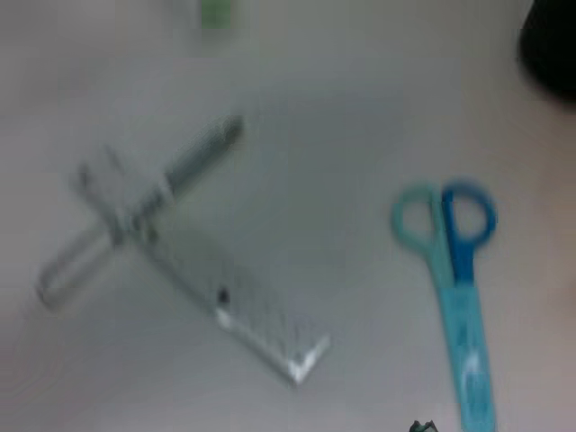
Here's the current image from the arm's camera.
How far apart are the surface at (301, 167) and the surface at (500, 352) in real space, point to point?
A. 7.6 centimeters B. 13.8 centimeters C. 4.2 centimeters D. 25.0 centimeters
B.
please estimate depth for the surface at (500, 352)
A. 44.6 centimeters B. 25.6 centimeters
B.
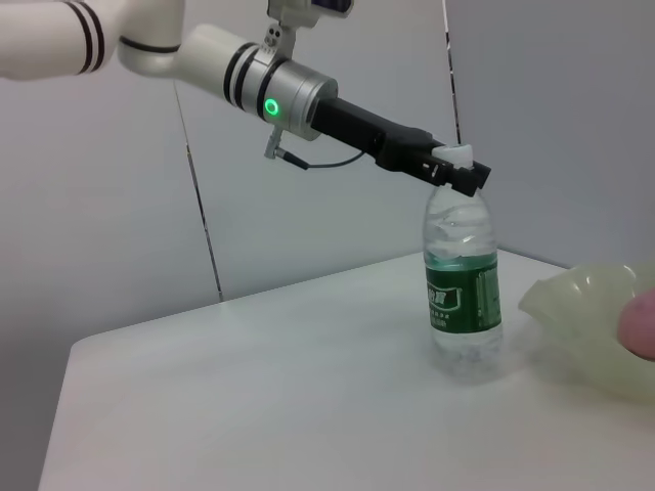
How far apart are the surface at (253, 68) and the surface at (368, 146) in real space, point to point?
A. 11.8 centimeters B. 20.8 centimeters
A.
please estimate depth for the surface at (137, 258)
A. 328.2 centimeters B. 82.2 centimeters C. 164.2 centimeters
B.
